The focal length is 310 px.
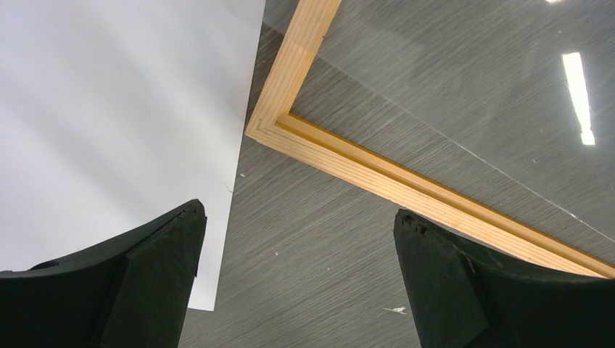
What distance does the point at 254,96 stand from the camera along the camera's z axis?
19.9 cm

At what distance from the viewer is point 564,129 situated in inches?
8.45

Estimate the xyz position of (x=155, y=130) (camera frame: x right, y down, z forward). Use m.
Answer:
(-0.101, -0.030, 0.207)

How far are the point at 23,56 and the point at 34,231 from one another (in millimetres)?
131

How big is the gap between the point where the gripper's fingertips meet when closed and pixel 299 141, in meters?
0.062

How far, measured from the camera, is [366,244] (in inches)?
9.92

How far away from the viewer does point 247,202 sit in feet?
0.762

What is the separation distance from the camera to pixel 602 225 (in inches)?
9.87

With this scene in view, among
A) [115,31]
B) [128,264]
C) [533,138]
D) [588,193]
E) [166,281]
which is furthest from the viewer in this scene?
[588,193]

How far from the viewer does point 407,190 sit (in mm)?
217

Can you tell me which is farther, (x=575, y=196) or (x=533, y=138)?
(x=575, y=196)

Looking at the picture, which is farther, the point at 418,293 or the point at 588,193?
the point at 588,193

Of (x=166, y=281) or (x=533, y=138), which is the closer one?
(x=166, y=281)

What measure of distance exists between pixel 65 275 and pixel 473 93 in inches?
8.76

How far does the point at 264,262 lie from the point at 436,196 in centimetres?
14.4

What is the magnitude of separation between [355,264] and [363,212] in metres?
0.052

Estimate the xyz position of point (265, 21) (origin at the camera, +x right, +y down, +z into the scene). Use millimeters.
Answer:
(-24, -89, 181)

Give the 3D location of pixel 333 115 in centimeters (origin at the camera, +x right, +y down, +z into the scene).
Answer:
(1.7, -3.9, 20.6)

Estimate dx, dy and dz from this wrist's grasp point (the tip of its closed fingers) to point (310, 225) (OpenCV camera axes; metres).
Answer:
(0.006, 0.020, 0.093)

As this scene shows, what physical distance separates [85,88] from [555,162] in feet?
1.063

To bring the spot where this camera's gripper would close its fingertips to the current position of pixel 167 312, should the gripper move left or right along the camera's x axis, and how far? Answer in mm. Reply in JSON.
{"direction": "left", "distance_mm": 45}

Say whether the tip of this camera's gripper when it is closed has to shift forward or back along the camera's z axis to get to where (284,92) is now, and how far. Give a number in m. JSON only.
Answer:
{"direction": "forward", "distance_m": 0.033}

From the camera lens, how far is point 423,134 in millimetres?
213

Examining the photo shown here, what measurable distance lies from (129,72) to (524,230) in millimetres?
306

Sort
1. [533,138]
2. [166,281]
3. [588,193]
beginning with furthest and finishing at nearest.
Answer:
[588,193], [533,138], [166,281]

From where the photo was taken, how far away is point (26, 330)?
0.056m

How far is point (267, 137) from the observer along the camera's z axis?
0.636 feet
